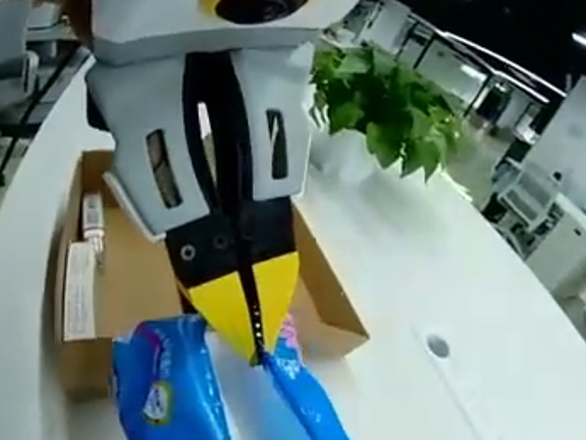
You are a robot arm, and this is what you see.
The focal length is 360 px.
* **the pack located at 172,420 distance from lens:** 116 mm
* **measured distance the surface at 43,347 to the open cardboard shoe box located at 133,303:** 112 mm
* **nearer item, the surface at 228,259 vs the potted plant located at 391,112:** The surface at 228,259
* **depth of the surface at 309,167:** 793 mm
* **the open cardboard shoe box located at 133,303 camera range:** 352 mm
